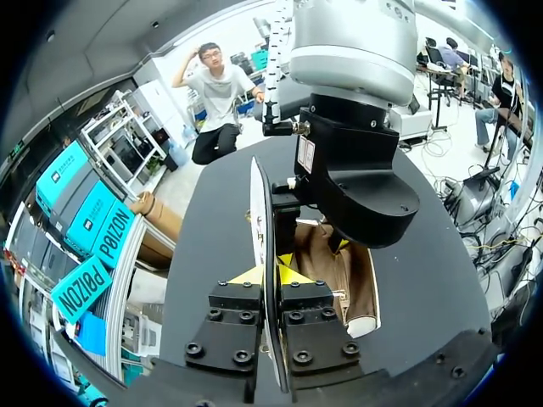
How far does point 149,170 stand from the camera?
3.251 metres

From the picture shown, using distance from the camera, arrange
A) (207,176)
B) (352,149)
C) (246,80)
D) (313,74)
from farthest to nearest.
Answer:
(246,80)
(207,176)
(352,149)
(313,74)

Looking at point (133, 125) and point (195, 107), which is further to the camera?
point (195, 107)

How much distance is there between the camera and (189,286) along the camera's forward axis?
36.8cm

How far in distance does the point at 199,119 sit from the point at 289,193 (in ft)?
16.189

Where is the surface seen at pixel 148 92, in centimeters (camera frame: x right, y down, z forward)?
(-273.1, -241.7, 272.8)

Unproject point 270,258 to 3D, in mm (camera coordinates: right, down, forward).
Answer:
(-1, 34, 104)

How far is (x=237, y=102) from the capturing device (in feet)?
12.783

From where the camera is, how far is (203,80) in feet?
3.832

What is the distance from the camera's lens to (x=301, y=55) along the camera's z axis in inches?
3.35

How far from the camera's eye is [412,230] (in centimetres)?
25.6

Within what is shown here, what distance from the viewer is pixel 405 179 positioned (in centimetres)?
32.8

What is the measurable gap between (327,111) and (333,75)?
3.1 cm

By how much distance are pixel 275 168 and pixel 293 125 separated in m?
0.417

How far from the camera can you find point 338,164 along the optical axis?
0.377 ft

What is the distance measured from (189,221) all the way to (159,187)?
334.7cm

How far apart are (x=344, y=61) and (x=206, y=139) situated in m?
1.558

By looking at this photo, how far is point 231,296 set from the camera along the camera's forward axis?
7.6 centimetres

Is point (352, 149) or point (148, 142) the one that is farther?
point (148, 142)

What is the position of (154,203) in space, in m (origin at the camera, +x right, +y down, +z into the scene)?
(-0.686, 0.008, 0.901)

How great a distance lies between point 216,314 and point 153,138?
418.6cm

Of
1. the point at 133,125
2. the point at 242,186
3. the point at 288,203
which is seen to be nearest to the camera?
the point at 288,203

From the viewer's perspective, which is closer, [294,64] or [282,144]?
[294,64]
